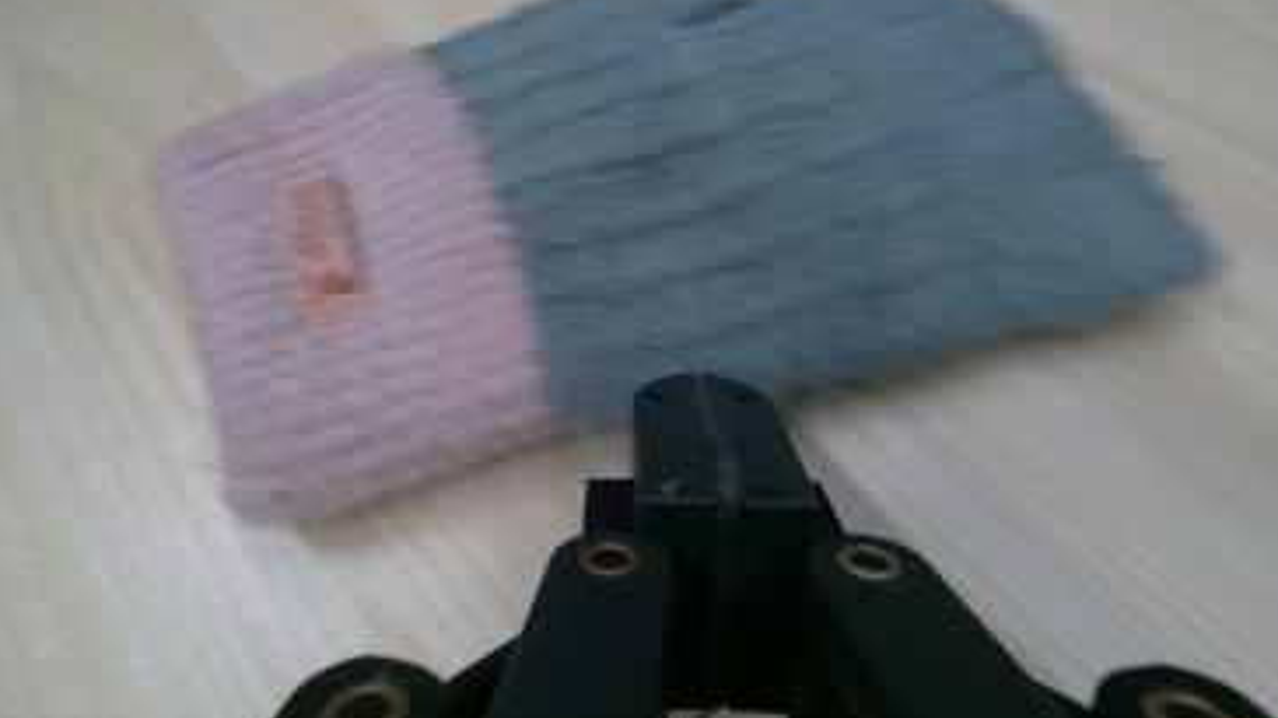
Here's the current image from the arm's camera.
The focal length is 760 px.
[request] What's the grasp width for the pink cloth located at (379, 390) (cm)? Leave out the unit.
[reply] 5
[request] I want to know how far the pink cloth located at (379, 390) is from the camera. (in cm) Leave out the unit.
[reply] 12
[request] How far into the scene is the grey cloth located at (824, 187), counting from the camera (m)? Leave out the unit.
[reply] 0.12
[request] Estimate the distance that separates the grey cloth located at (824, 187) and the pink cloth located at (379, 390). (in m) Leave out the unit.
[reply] 0.08
